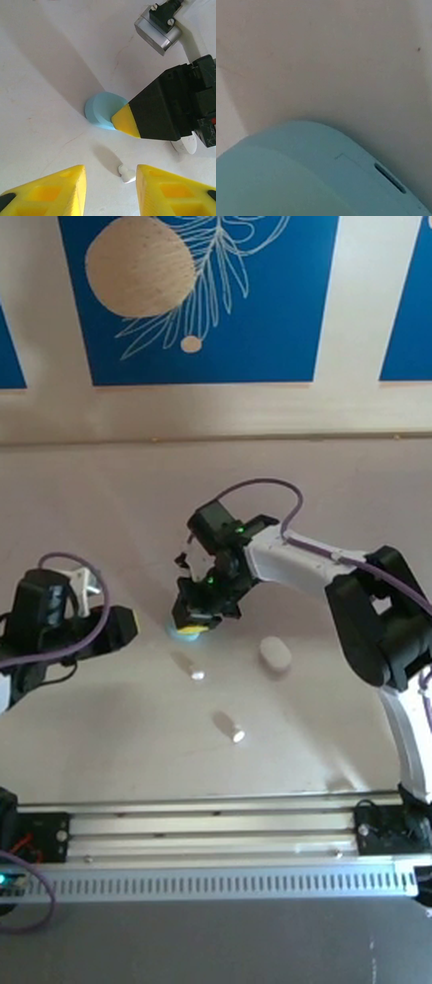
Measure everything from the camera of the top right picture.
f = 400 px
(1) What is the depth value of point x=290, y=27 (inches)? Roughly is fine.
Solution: Approx. 4 inches
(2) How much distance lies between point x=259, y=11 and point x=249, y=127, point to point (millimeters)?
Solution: Approx. 31 millimeters
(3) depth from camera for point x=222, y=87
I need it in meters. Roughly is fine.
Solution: Approx. 0.11 meters
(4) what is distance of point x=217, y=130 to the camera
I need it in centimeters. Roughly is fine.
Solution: Approx. 11 centimeters
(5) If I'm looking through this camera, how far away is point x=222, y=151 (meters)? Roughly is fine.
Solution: Approx. 0.12 meters
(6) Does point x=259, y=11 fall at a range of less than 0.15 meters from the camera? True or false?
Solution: True
